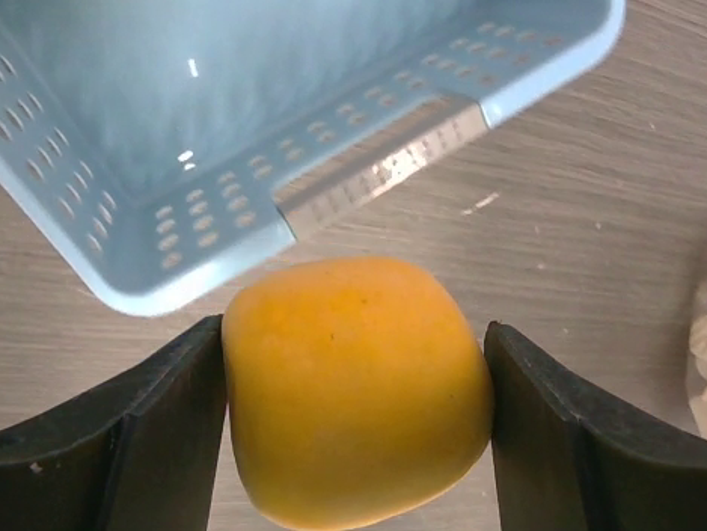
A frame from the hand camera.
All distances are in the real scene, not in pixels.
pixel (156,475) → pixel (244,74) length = 200mm.
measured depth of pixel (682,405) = 440mm.
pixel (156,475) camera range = 95mm.
